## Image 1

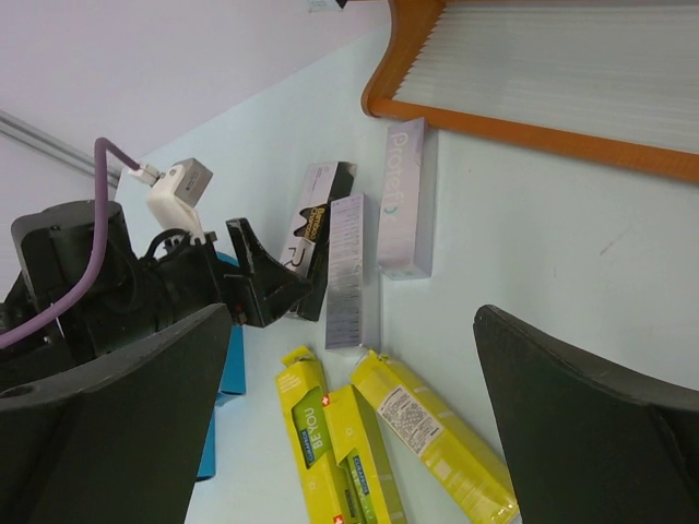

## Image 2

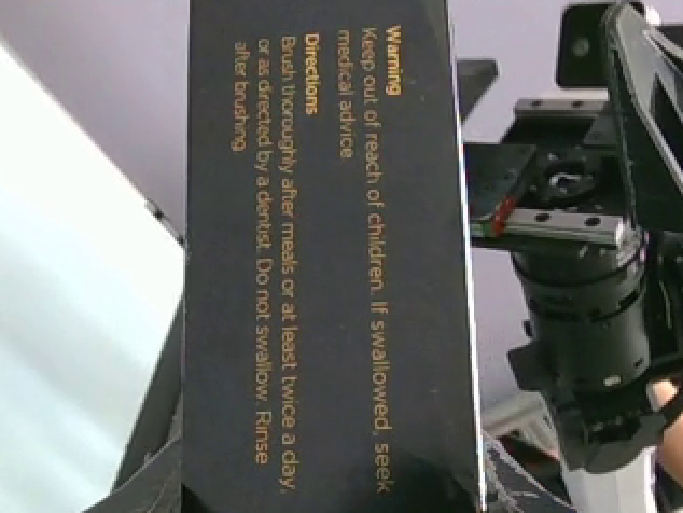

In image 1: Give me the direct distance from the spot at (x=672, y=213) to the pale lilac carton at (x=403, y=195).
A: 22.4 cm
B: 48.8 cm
A
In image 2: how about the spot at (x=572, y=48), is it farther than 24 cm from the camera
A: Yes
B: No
A
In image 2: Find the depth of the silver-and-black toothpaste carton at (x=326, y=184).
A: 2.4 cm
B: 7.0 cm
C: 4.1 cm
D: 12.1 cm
D
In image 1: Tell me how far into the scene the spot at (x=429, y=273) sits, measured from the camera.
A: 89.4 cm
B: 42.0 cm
B
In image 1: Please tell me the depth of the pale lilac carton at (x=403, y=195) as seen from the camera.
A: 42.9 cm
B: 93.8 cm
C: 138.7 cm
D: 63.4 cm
A
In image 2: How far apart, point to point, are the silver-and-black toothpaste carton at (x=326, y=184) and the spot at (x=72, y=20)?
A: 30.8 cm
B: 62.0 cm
B
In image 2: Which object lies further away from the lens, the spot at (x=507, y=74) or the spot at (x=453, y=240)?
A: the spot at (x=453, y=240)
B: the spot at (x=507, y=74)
B
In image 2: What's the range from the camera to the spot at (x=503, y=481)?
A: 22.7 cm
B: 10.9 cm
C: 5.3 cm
B
